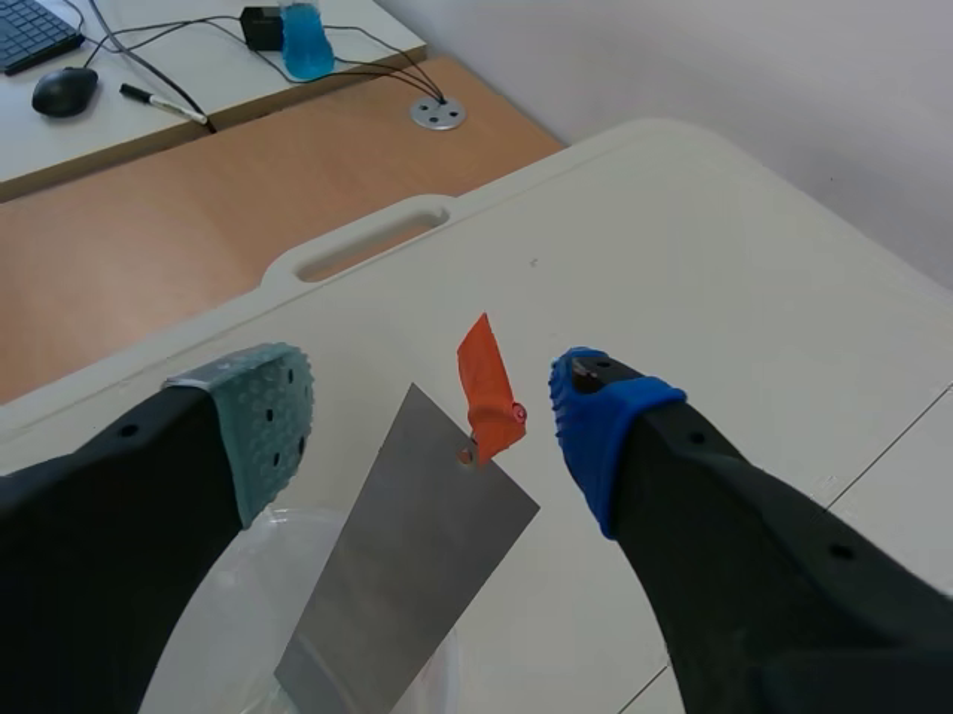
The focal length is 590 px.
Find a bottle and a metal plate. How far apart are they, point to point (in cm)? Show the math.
Bottle: pixel (306, 51), depth ≈ 77.1 cm
Metal plate: pixel (435, 115), depth ≈ 77.8 cm
Difference in the image plane ≈ 19.2 cm
Depth difference = 77.8 − 77.1 = 0.7 cm
Distance = √(difference in the image plane² + depth difference²) = √(19.2² + 0.7²) = 19.2 cm
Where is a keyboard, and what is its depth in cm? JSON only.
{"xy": [34, 36], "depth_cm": 77.2}
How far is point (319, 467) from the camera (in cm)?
27.0
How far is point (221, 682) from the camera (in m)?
0.220
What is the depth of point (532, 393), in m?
0.300
